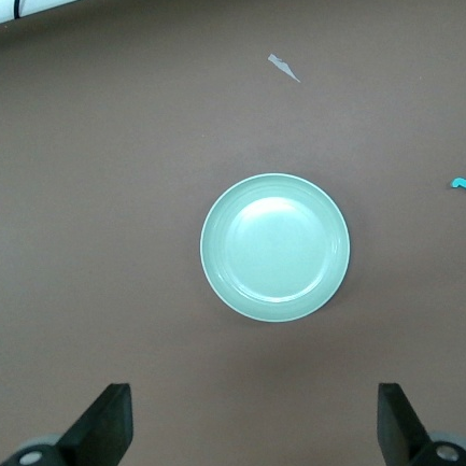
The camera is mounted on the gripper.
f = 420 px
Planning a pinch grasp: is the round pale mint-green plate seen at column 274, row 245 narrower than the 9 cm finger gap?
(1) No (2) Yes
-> 1
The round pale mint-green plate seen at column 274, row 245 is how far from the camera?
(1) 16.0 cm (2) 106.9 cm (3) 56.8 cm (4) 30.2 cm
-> 3
